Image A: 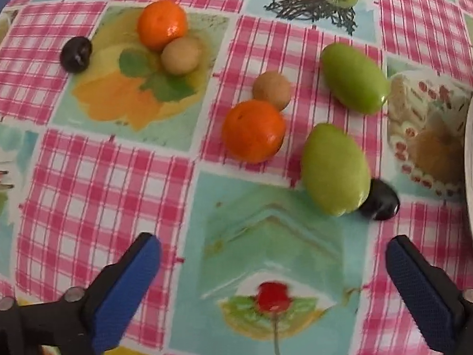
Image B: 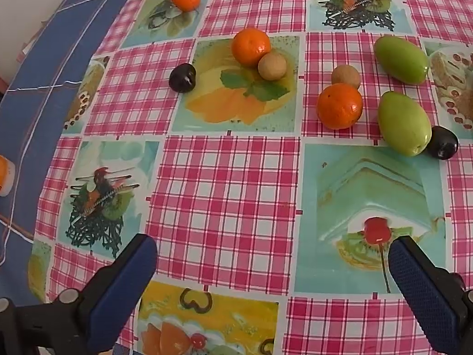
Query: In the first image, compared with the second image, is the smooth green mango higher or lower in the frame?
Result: Lower
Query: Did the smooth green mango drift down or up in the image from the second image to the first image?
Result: Down
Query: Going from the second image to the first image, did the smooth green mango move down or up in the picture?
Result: Down
